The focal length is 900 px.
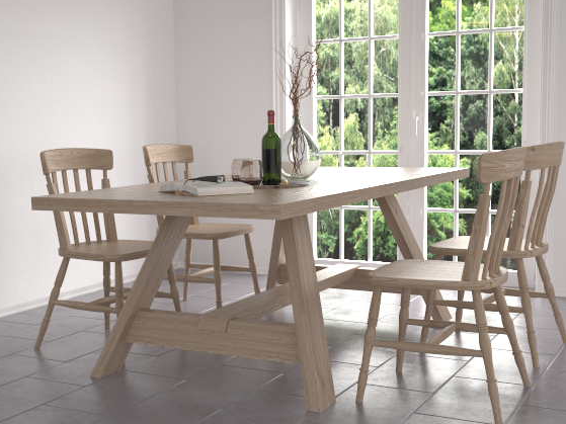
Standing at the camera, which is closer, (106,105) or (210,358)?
(210,358)

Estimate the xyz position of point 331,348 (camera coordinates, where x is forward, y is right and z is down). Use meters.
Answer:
(4.00, 0.21, 0.61)

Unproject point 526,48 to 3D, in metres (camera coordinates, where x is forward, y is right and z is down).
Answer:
(5.34, 1.40, -0.95)

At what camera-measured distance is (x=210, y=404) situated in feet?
10.5

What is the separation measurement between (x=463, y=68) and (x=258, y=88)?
130 centimetres

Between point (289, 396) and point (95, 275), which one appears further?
point (95, 275)

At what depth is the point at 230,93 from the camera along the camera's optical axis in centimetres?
599

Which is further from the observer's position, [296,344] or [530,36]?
[530,36]

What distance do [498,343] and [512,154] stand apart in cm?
133

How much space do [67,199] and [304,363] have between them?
1020mm

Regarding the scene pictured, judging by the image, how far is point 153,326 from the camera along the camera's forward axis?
11.6ft

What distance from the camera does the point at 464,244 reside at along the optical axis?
4.01 metres

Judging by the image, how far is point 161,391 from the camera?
335 cm

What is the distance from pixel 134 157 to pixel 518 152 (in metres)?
3.19

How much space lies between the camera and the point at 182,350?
396 cm

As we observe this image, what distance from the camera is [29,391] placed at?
3345 millimetres

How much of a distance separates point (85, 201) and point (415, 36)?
3119mm

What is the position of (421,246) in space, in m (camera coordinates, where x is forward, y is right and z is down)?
(5.73, 0.87, 0.22)

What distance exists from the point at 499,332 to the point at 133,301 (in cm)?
141

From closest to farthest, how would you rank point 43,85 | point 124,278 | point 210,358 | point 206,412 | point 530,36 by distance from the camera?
point 206,412 < point 210,358 < point 43,85 < point 530,36 < point 124,278

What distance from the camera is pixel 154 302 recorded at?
5.07 m

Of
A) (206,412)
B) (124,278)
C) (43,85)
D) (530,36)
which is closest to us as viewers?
(206,412)

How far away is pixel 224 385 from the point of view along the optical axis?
3435 mm
